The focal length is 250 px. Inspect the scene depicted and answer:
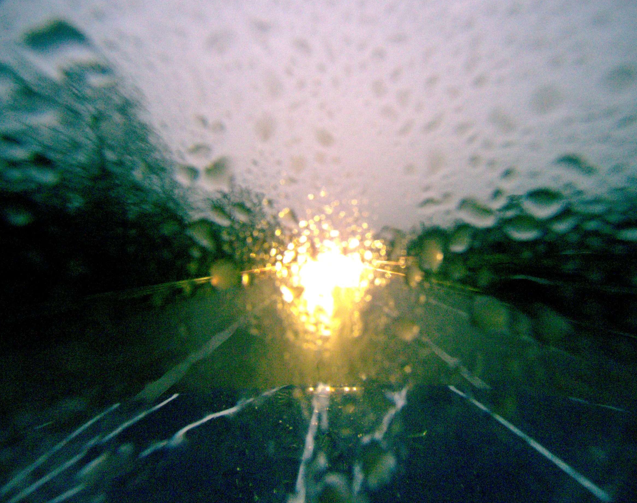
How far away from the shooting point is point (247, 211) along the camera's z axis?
56.7 m

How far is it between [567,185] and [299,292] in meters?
82.1

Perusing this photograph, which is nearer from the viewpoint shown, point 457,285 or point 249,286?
point 457,285

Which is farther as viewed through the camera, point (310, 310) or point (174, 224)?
point (174, 224)

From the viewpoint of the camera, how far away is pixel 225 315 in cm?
775

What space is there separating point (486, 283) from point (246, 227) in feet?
206

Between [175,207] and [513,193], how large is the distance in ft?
300

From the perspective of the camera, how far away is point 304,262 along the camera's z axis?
228ft

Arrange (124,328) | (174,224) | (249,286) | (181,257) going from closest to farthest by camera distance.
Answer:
(124,328) < (249,286) < (181,257) < (174,224)

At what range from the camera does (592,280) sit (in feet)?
21.1

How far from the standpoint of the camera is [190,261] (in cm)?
1906

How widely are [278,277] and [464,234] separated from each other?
67.1 metres

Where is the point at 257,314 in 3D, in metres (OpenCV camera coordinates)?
(-1.93, 1.97, 7.78)

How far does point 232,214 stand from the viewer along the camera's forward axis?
56584 millimetres

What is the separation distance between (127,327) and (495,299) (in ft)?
38.4

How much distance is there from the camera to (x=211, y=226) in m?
56.0

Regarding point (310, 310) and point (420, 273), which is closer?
point (310, 310)

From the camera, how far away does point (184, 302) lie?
10.4m

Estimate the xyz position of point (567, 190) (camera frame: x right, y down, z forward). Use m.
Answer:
(60.30, -14.73, 59.31)

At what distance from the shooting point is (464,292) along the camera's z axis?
34.3 feet

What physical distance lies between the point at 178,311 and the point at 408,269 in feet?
57.8

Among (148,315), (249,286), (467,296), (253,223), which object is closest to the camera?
(148,315)

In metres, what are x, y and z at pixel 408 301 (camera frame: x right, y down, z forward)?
(3.18, 1.78, 8.68)
